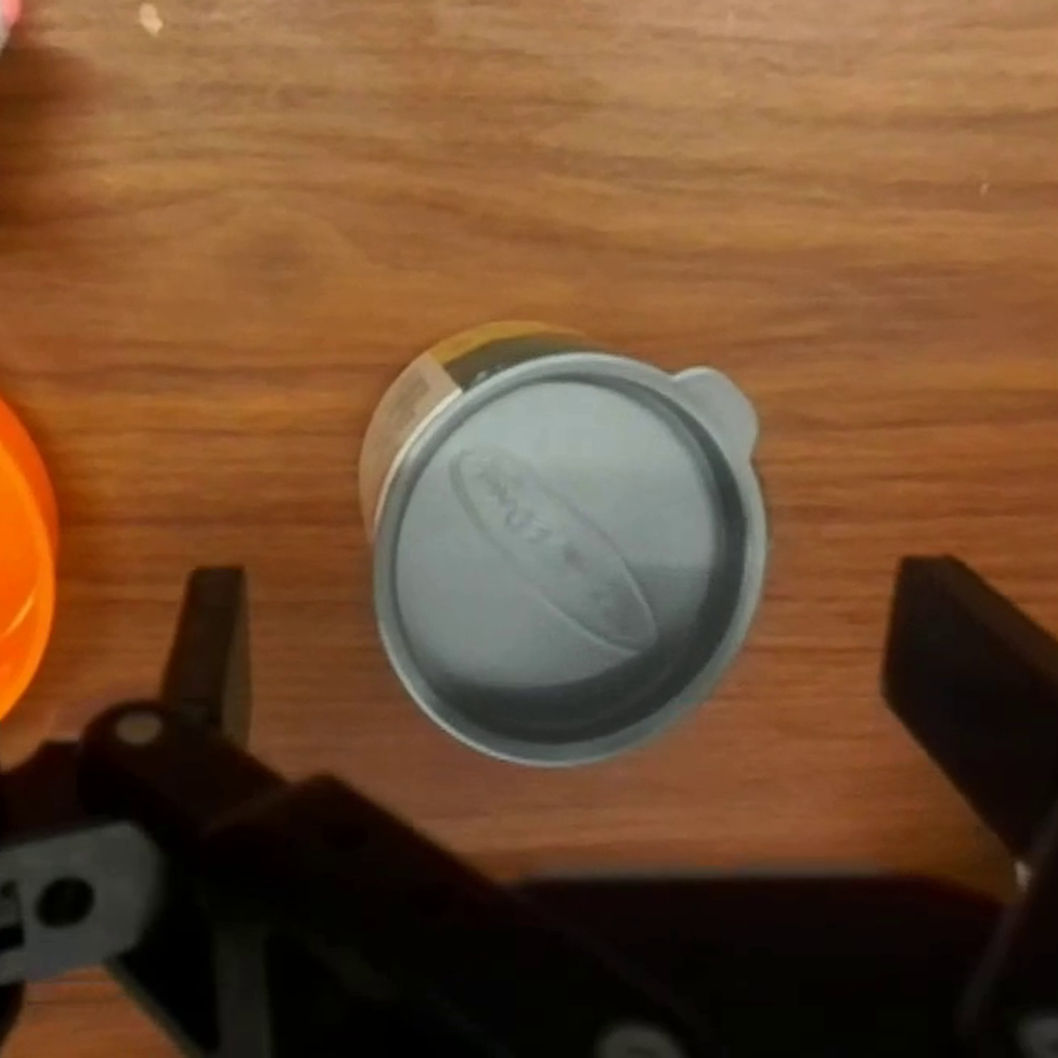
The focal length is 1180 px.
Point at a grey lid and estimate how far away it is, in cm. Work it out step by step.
Location: (573, 533)
Edge pixels: (570, 354), (570, 762)
Apparent size = 762 - 354 = 408 px
True size ≈ 6.9 cm
Distance = focal length · true size / apparent size = 1180 · 6.9 / 408 = 20.0 cm
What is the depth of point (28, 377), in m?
0.246
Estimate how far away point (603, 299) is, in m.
0.247
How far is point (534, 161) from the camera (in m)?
0.240
